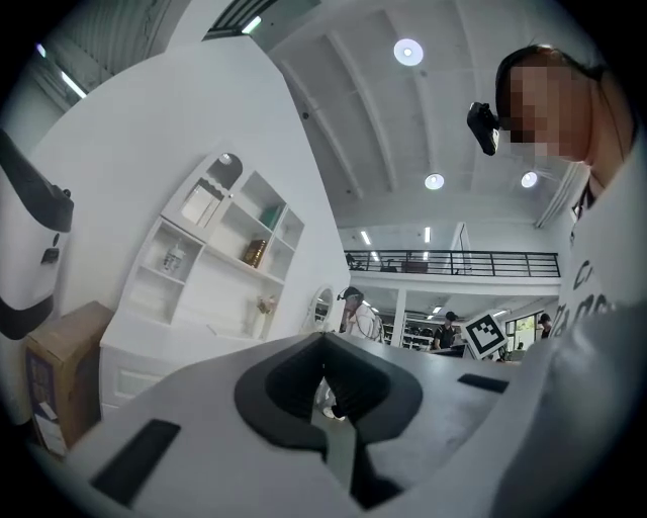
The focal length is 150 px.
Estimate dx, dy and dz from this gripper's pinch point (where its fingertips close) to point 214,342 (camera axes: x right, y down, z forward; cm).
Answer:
(-73.8, 51.0, 71.8)

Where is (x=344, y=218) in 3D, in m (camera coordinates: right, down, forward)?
(0.990, -1.934, 6.995)

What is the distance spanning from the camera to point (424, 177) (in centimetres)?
500.2

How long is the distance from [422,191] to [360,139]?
11.076ft

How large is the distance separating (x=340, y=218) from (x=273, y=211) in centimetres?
619.5

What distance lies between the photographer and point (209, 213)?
0.751 meters

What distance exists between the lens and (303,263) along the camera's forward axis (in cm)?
189.6

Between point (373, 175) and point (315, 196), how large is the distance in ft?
15.923

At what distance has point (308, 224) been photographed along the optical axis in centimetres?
196.5

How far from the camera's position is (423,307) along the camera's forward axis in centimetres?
548.2

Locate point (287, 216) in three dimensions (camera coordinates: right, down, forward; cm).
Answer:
(-34.5, -42.0, 143.3)

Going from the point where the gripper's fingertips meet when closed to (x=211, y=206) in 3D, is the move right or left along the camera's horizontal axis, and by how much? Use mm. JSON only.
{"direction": "left", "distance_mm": 661}

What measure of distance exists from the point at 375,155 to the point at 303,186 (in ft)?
15.693

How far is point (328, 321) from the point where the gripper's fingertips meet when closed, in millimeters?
2390

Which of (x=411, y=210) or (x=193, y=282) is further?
(x=411, y=210)

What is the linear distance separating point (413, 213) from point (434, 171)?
1.879 metres

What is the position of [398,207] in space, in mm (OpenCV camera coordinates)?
(3248, -2203, 5991)

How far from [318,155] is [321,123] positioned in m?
1.186

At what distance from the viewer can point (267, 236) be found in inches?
46.59

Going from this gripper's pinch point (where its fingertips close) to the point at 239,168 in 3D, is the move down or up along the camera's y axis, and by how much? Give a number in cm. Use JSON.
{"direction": "up", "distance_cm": 67.1}

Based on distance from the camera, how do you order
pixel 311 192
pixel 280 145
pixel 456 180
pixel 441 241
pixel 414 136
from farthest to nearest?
1. pixel 441 241
2. pixel 456 180
3. pixel 414 136
4. pixel 311 192
5. pixel 280 145

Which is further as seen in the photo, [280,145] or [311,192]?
[311,192]

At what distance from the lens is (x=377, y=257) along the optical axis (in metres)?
5.740

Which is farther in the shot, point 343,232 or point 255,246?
point 343,232

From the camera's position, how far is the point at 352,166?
548.1cm

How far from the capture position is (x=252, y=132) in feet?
3.742

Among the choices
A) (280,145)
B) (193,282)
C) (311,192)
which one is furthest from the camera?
(311,192)
